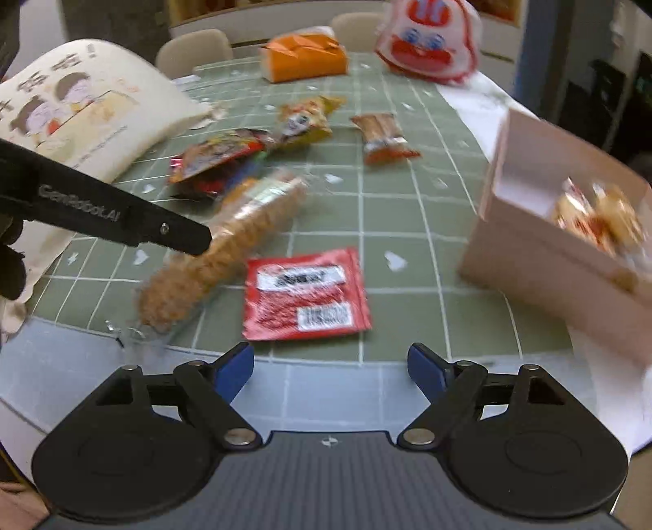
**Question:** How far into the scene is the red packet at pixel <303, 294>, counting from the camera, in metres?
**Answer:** ~0.181 metres

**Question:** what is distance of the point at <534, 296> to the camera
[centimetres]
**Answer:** ~16.7 centimetres

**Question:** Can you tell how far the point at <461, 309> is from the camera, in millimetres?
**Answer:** ~177 millimetres

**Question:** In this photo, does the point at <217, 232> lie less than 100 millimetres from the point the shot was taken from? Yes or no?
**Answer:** no

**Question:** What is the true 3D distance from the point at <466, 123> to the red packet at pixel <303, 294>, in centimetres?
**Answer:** ~34.7 centimetres

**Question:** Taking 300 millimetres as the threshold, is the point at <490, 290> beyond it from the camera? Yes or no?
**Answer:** no

